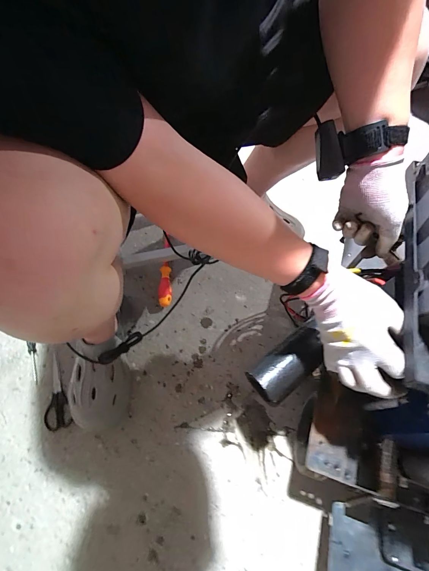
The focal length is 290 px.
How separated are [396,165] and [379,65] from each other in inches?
4.40

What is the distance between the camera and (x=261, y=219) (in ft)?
1.08

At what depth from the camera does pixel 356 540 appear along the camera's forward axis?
0.46 metres

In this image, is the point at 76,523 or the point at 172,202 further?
the point at 76,523

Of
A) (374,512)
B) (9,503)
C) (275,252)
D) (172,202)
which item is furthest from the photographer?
(9,503)

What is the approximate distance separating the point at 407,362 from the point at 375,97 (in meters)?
0.30

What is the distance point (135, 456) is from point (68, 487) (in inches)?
4.95

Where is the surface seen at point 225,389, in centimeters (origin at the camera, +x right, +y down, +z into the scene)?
(2.5, 23.5, 64.5)

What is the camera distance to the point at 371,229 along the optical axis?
412mm

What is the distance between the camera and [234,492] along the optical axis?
554 mm

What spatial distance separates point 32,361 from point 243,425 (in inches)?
19.16

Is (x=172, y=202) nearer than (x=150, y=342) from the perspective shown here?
Yes

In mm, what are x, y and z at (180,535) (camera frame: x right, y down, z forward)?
(-62, 456, 522)

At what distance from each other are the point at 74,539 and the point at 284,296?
2.014 feet

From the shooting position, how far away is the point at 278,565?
0.51m

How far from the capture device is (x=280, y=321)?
715mm

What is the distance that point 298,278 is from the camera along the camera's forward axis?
34.3cm

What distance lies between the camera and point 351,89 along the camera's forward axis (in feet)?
1.15

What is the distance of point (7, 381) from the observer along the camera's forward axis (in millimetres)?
614

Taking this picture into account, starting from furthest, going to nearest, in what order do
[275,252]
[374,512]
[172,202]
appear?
1. [374,512]
2. [275,252]
3. [172,202]

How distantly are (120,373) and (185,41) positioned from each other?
0.57m

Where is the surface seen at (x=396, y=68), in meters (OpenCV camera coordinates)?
(0.203, -0.242, 0.319)

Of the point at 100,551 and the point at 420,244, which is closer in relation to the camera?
the point at 420,244
